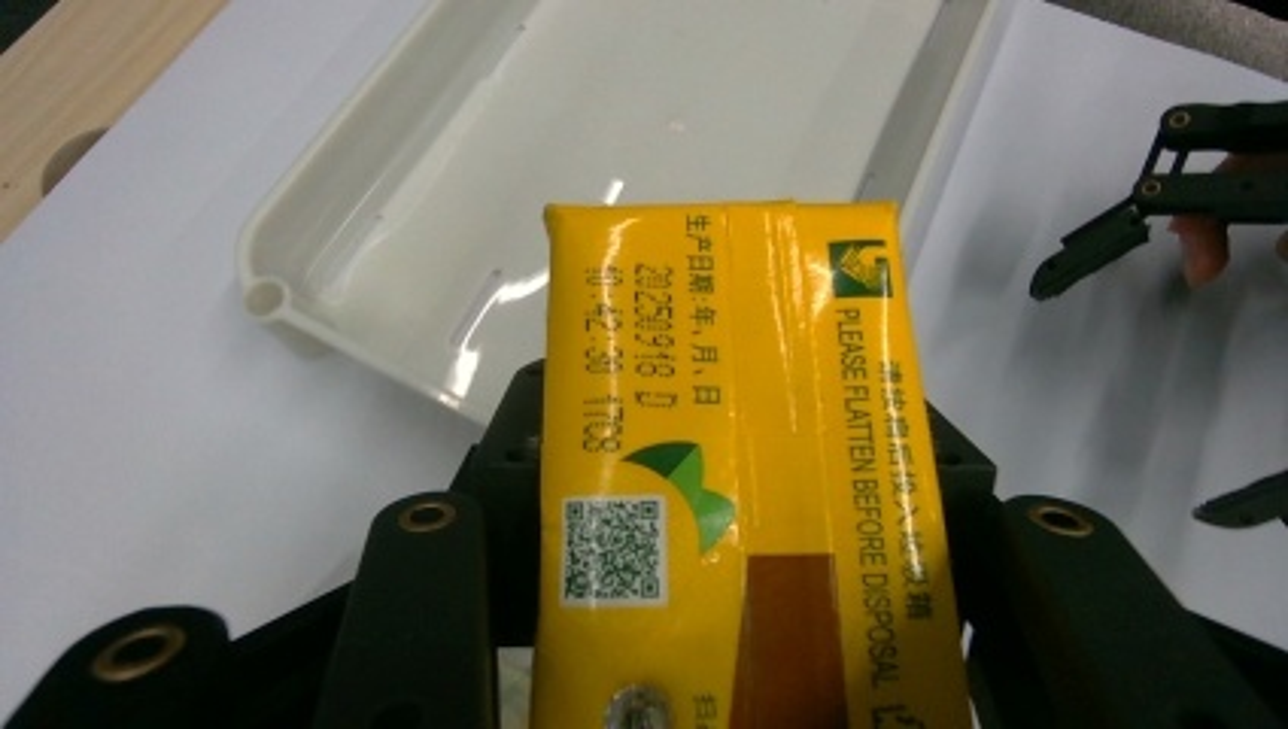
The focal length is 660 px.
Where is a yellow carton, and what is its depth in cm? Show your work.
Position in the image: (748, 609)
Edges: (545, 466), (931, 466)
Span in the image = 931 - 545 = 386 px
Physical span ≈ 4.3 cm
Distance = focal length × physical span / span in the image = 660 × 4.3 / 386 = 7.4 cm
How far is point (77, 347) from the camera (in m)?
0.24
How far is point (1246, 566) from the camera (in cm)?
24.2
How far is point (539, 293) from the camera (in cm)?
26.5
